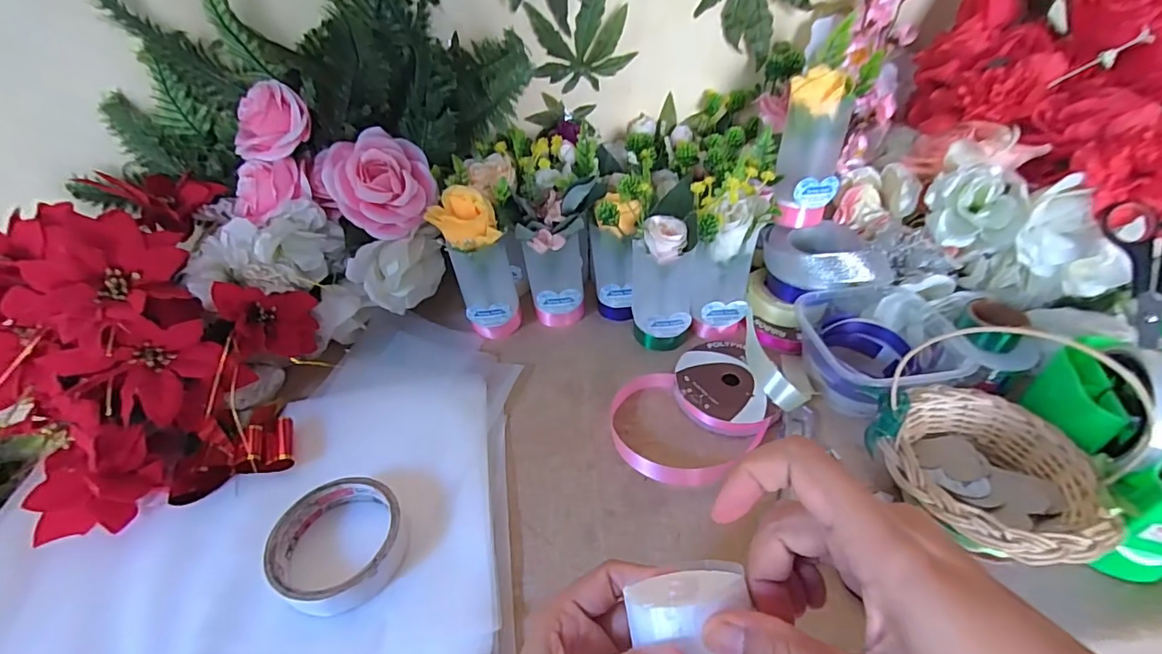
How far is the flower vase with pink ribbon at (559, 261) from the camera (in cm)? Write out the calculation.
Edge pixels: (577, 184), (564, 326)
Actual size: about 14.3 cm
Apparent size = sqrt((577 - 564)^2 + (326 - 184)^2) = 143 px
Focal length: about 500 px
Distance from the camera = focal length * actual size / apparent size = 500 * 14.3 / 143 = 50.0 cm
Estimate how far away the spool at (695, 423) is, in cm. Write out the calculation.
Edge pixels: (618, 455), (754, 380)
Actual size: about 13.3 cm
Apparent size = sqrt((754 - 618)^2 + (455 - 380)^2) = 155 px
Distance from the camera = focal length * actual size / apparent size = 500 * 13.3 / 155 = 42.9 cm
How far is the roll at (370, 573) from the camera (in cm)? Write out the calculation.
Edge pixels: (264, 549), (407, 548)
Actual size: about 9.9 cm
Apparent size = sqrt((407 - 264)^2 + (549 - 548)^2) = 143 px
Distance from the camera = focal length * actual size / apparent size = 500 * 9.9 / 143 = 34.6 cm
